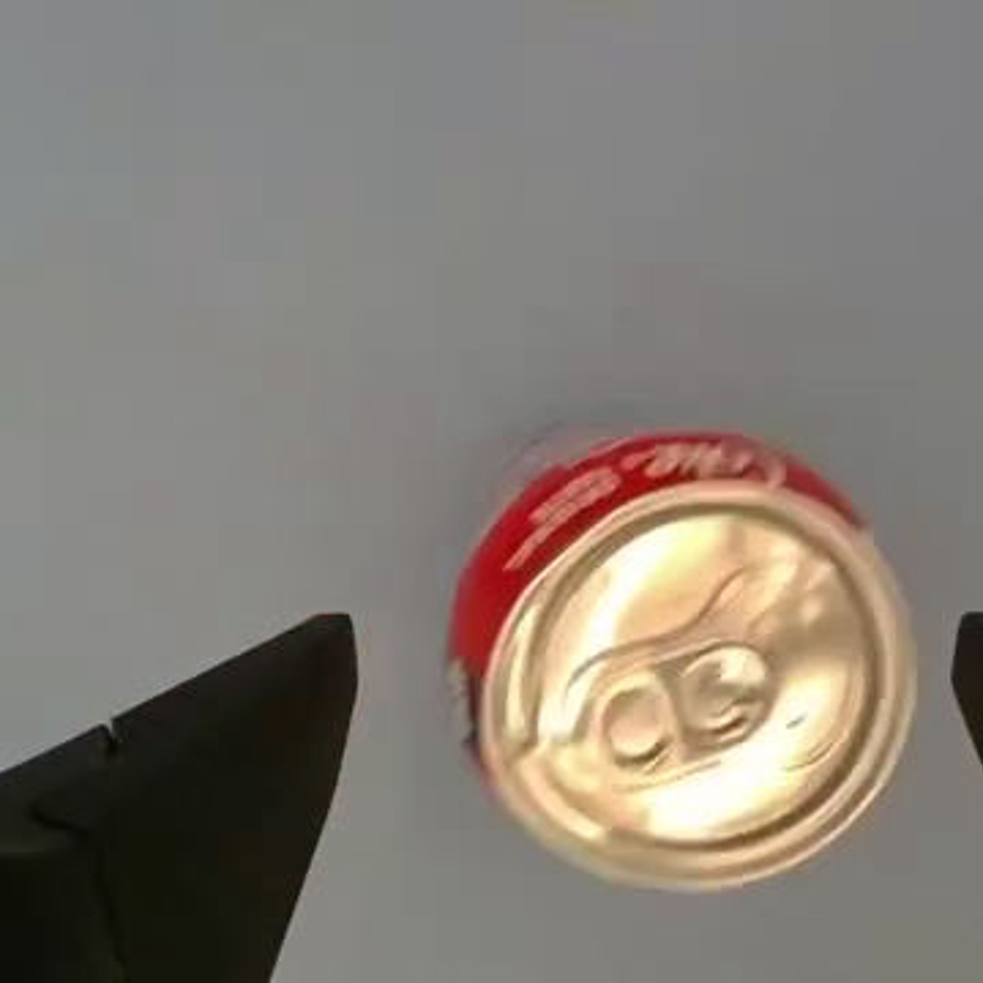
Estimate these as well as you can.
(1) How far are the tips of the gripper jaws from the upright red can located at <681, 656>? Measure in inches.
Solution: 0.2 in
